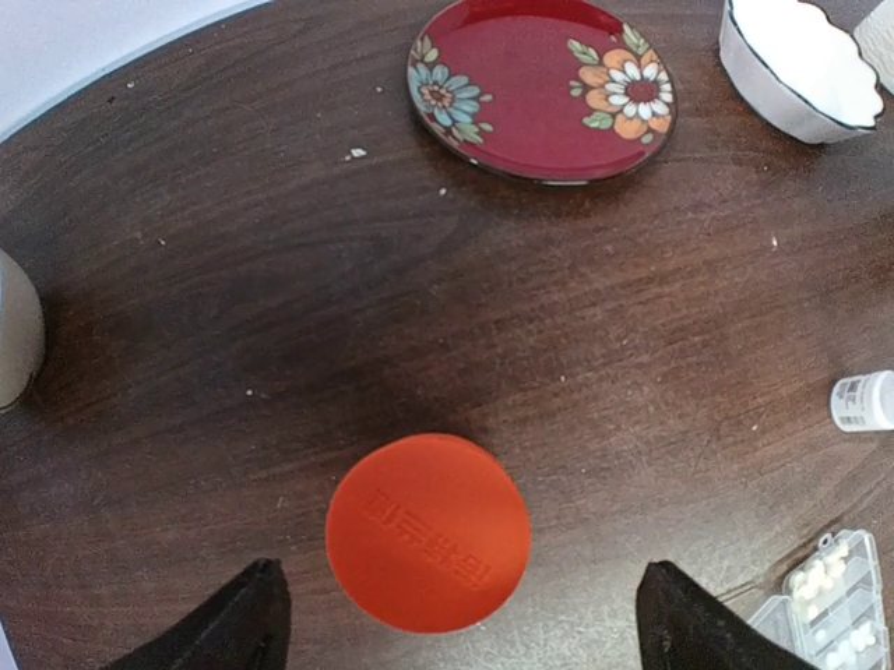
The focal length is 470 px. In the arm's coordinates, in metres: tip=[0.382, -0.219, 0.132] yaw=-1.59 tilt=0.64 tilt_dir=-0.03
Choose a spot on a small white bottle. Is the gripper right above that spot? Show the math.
Small white bottle: at (861, 405)
Where the gripper would land: (464, 575)
Gap right in the picture ≈ 0.218 m
Gap up in the picture ≈ 0.043 m
Picture right, in the arm's axes = (cos(yaw), sin(yaw)) = (cos(-1.59), sin(-1.59)) = (-0.019, -1.000)
Picture up, in the arm's axes = (-sin(yaw), cos(yaw)) = (1.000, -0.019)
Move = gap right · picture right + gap up · picture up = 0.218 · (-0.019, -1.000) + 0.043 · (1.000, -0.019) = (0.039, -0.219) m
New position = tip + move = (0.382, -0.219) + (0.039, -0.219) = (0.421, -0.438) m
Distance to move = √(0.039² + (-0.219)²) = 0.222 m
Lined up (within 0.02 m)? 0.222 ≥ 0.02, so no
